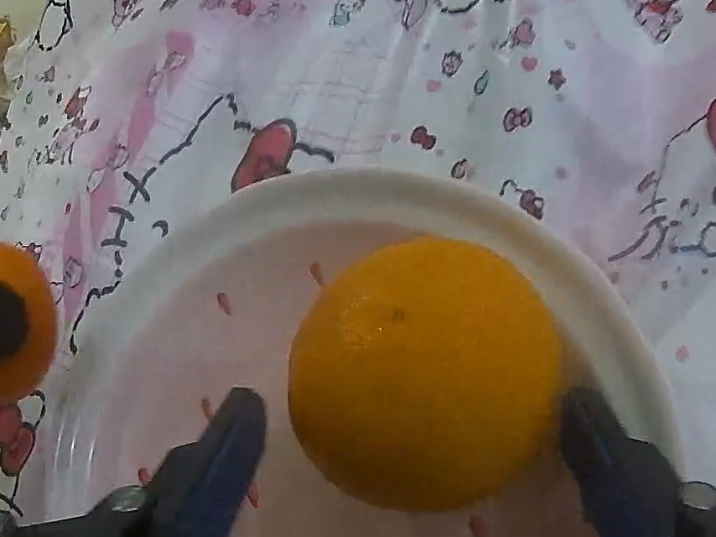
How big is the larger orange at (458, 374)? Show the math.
Real size ≈ 5.8 cm
Endpoints: (289, 369), (562, 378)
Size in pixels = √((562 - 289)² + (378 - 369)²) = 273 px
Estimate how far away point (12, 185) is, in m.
0.280
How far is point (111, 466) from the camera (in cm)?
15.3
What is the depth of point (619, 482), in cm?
7.9
